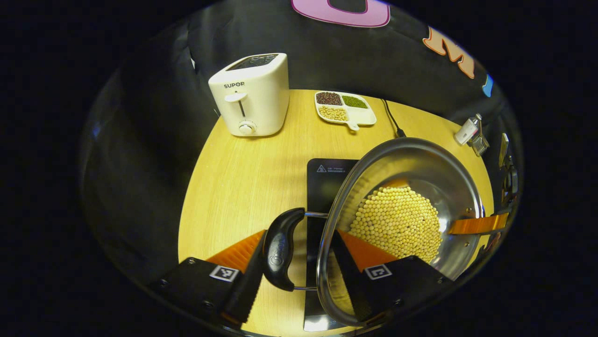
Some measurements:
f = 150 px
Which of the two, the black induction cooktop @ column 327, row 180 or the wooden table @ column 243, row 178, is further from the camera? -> The wooden table is further away.
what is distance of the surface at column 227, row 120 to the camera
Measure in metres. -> Depth: 0.252 m.
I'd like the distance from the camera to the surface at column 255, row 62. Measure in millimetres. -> It's about 266 mm away.
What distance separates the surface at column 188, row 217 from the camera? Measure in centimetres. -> Its depth is about 20.5 cm.
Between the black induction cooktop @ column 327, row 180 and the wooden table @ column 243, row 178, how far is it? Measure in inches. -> 5.7 in
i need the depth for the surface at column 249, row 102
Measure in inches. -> That's 8.1 in.
